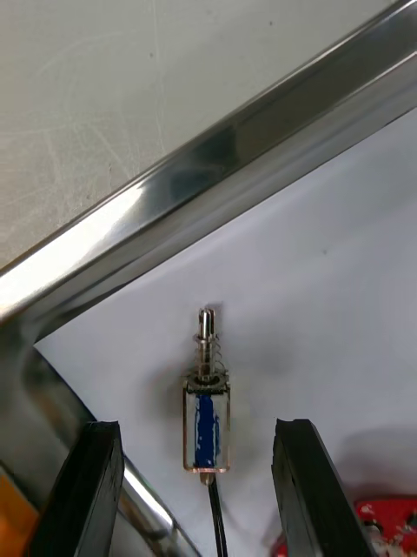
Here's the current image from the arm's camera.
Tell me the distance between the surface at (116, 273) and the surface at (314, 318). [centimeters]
6.8 centimeters
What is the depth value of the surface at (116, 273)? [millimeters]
105 millimeters
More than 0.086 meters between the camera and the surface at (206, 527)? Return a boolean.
true
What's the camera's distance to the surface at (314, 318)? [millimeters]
118 millimeters
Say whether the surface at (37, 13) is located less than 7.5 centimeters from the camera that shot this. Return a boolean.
false
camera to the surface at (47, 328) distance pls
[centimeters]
11.6 centimeters
